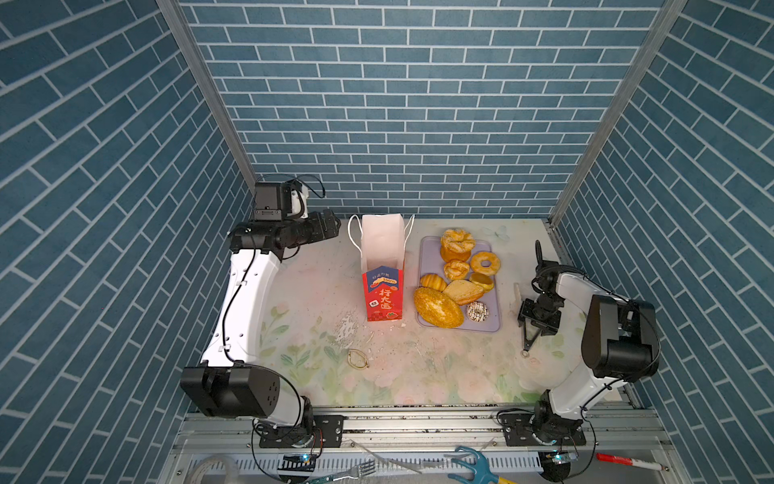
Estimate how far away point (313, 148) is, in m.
1.030
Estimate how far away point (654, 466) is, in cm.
69.9
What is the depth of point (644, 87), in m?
0.833
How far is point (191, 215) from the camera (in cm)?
80.6
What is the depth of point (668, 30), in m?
0.748
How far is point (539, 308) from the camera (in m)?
0.807
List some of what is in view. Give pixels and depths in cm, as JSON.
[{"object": "small shell shaped bread", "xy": [454, 269], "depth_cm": 103.5}, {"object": "red paper gift bag", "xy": [383, 233], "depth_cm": 94.4}, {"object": "metal fork", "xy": [363, 469], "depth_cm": 69.7}, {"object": "purple plastic tray", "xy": [431, 260], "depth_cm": 111.6}, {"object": "small orange bun", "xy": [481, 279], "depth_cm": 100.5}, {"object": "teal plastic clamp tool", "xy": [481, 473], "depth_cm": 67.7}]
